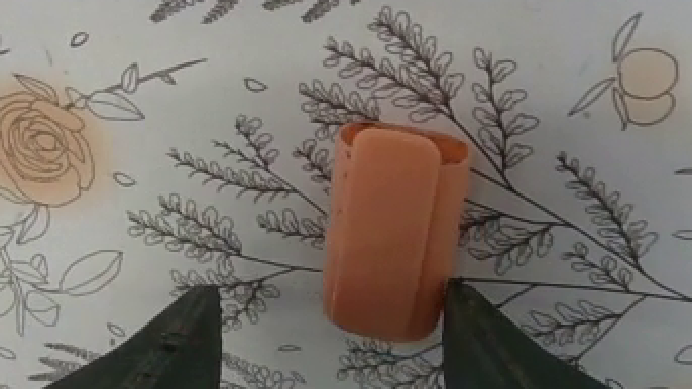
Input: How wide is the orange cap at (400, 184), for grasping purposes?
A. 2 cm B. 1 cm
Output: A.
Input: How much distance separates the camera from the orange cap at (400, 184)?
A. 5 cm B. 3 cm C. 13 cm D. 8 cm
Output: C.
